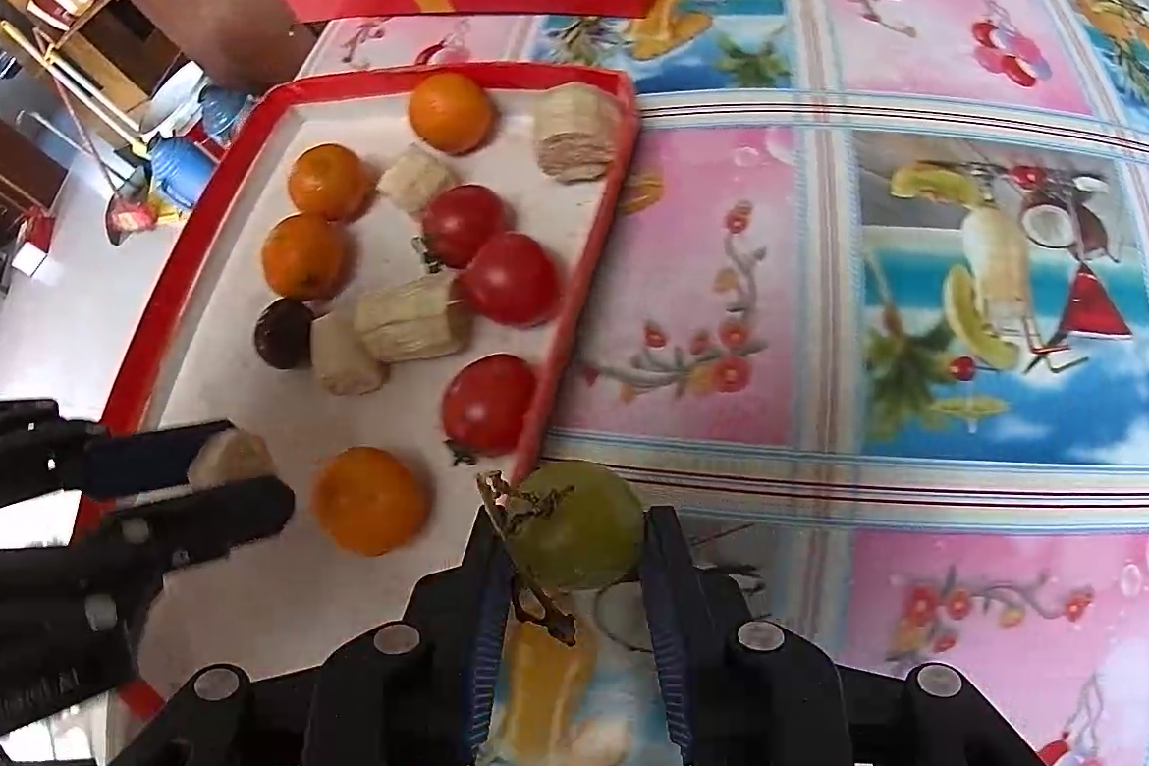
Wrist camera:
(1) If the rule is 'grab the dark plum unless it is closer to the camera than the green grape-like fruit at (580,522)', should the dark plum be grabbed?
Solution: Yes
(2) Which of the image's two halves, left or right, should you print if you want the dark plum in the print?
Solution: Left
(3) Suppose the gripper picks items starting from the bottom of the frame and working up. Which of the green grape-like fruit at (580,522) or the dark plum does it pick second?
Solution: The dark plum
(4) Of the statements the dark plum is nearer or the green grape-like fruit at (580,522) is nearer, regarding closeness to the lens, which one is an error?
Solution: The dark plum is nearer
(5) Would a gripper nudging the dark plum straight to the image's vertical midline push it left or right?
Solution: Right
